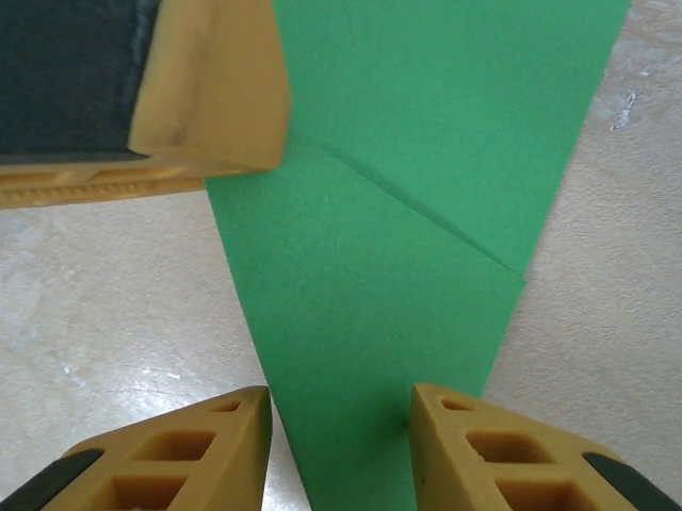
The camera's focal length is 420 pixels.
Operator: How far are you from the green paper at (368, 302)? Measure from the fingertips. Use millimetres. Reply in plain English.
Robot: Straight-line range from the fingertips to the green paper at (368, 302): 26 millimetres.
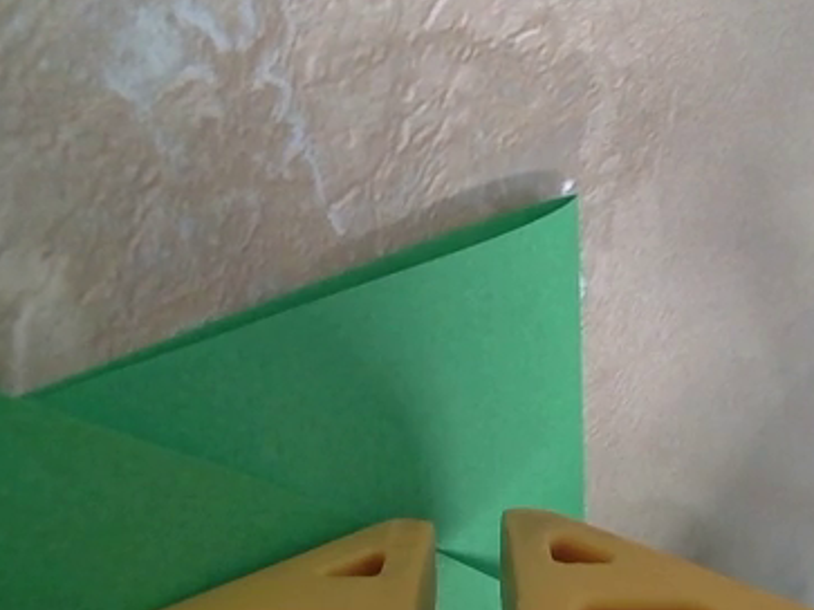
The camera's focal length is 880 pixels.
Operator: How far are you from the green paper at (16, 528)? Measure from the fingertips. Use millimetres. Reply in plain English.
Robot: Straight-line range from the fingertips to the green paper at (16, 528): 48 millimetres.
